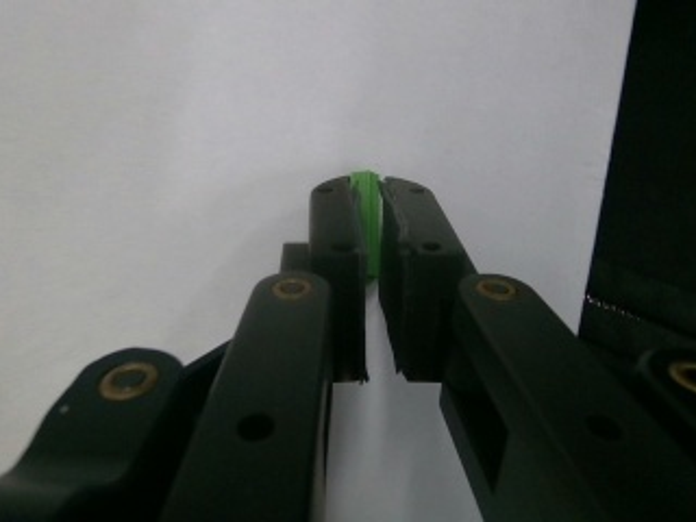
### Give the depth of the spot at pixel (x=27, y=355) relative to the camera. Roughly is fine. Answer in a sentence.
The image puts the spot at pixel (x=27, y=355) at a depth of 4 inches.

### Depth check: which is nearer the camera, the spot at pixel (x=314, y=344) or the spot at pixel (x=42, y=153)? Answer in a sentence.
Of the spot at pixel (x=314, y=344) and the spot at pixel (x=42, y=153), nearest the camera position is the spot at pixel (x=314, y=344).

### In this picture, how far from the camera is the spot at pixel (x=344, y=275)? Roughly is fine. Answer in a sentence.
In camera coordinates, the spot at pixel (x=344, y=275) has a depth of 3 inches.

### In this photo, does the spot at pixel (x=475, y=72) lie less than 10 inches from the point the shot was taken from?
Yes.

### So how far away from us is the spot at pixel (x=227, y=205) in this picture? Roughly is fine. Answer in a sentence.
The range from the camera to the spot at pixel (x=227, y=205) is 4 inches.

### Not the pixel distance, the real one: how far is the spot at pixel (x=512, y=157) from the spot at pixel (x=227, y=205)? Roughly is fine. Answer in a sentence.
In the real scene, the spot at pixel (x=512, y=157) and the spot at pixel (x=227, y=205) are separated by 3 inches, point to point.

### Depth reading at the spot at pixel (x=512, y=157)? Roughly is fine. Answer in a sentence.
From the lens, the spot at pixel (x=512, y=157) is about 5 inches away.

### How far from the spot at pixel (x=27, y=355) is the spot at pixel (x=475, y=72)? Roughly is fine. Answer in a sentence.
The distance of the spot at pixel (x=475, y=72) from the spot at pixel (x=27, y=355) is about 5 inches.

